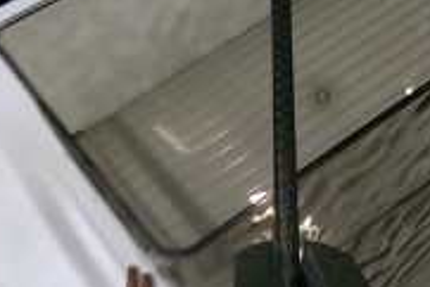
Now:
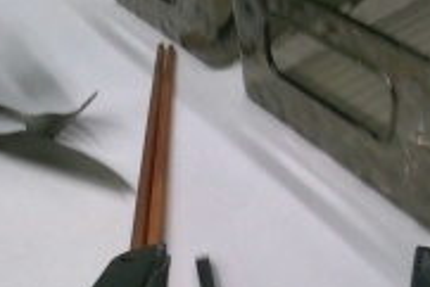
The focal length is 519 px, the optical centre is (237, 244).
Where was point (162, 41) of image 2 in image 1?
[132, 257]
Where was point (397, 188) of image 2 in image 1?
out of view
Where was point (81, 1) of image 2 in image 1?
[18, 139]
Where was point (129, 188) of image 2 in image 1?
out of view
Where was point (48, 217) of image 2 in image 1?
out of view
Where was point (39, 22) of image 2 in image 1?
out of view
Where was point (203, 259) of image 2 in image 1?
out of view
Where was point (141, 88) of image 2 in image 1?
out of view
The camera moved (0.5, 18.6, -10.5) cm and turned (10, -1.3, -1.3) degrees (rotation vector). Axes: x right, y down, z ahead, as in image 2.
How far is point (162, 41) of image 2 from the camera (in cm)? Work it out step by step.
Match in image 1: (132, 257)
Lens distortion: small
Without the rotation = (132, 257) rotated by (-10, 1.3, 1.3) degrees = (141, 346)
Shift in y = 346 - 41 = 305 px
Pixels from centre = 346 - 244 = 102 px
Depth = (focal length · move down - pixels from centre · move ahead) / shift = (519 · 18.6 - 102 · (-10.5)) / 305 = (9653.4 - (-1071)) / 305 = 10724.4 / 305 = 35.2 cm
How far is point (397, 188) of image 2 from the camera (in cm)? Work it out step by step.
Match in image 1: out of view, so can't triangulate
Estimated depth ≈ 22.3 cm
